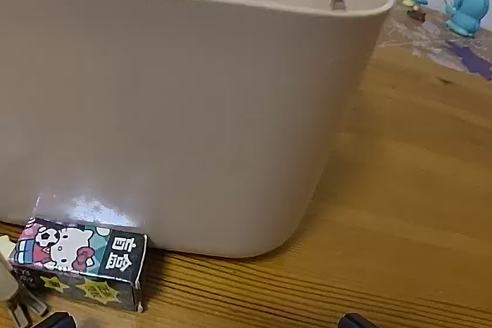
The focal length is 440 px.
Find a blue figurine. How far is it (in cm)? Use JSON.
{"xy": [472, 0], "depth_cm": 40.4}
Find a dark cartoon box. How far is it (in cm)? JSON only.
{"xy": [83, 261], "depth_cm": 15.7}
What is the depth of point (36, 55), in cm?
11.0
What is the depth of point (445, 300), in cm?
18.7
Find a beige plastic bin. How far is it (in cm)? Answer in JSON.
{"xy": [151, 64], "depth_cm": 11.1}
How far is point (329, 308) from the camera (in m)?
0.180
